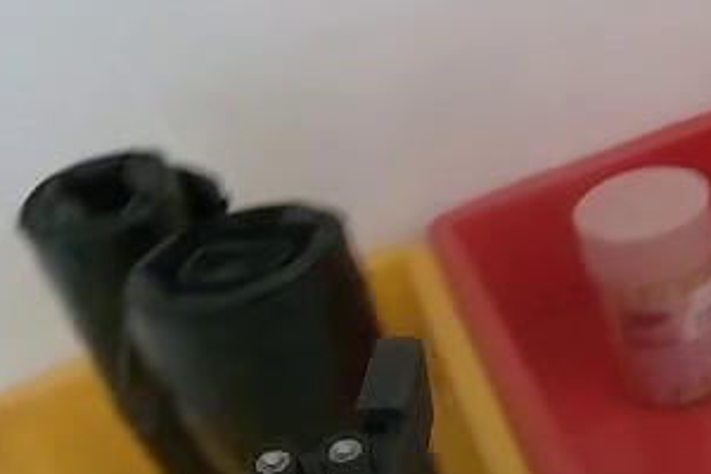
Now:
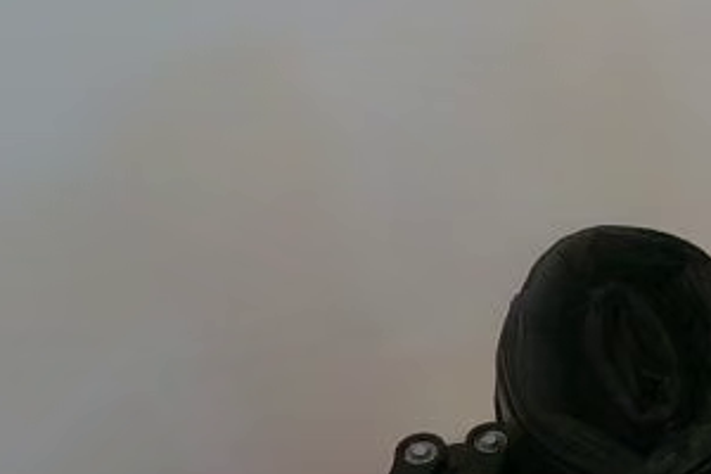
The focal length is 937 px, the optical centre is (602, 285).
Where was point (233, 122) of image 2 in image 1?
out of view
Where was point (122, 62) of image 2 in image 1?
out of view
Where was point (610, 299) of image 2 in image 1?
moved
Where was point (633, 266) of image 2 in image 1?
moved
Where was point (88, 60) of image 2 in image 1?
out of view
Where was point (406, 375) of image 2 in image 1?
out of view
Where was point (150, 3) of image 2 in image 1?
out of view
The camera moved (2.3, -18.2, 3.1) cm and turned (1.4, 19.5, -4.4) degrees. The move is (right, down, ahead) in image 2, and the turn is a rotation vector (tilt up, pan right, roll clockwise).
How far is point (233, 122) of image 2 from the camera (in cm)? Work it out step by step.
In image 1: out of view, so can't triangulate
Estimated depth ≈ 30.8 cm
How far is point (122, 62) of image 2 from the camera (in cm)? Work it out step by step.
In image 1: out of view, so can't triangulate
Estimated depth ≈ 27.7 cm
